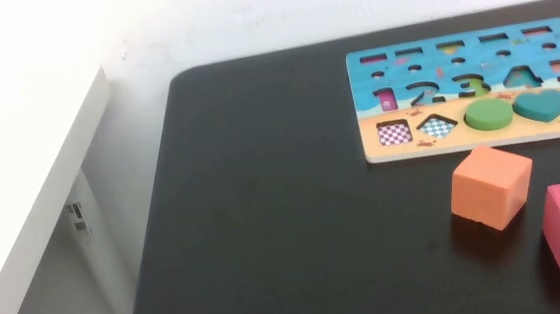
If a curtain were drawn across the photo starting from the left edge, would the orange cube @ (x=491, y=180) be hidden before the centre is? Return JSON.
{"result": "no"}
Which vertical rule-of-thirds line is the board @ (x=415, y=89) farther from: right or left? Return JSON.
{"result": "left"}
